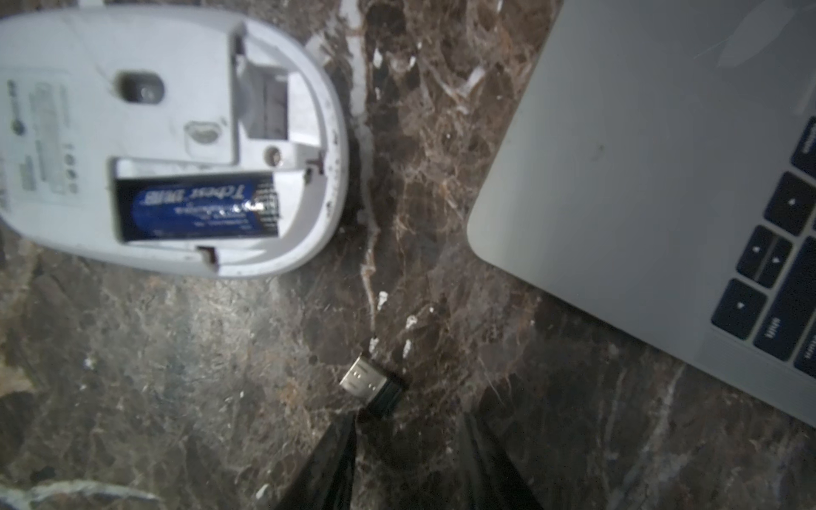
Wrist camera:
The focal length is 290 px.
Q: With pixel x increasing to the right, is the image centre's x minus the white wireless mouse near x=174, y=142's x-coordinate positive or negative?
(A) positive (B) negative
A: (A) positive
Q: If the arm reached for the image centre instead of the white wireless mouse near x=174, y=142, which way would it be off from the white wireless mouse near x=174, y=142, left or right?
(A) left (B) right
A: (B) right
Q: Suppose the silver laptop near x=647, y=200 was the goal and the gripper had been traveling to the right as the camera sees it. Has it overshot or stopped short?
(A) overshot (B) stopped short
A: (B) stopped short
Q: Which direction, right or left, do you sweep the silver laptop near x=647, y=200 to get it closer to the gripper, as the camera sees it?
(A) right (B) left
A: (B) left
Q: Suppose scene points in front of the lens get negative z values. Which object's z is the minimum of the two, the white wireless mouse near x=174, y=142 or the silver laptop near x=647, y=200?
(A) the white wireless mouse (B) the silver laptop
A: (B) the silver laptop
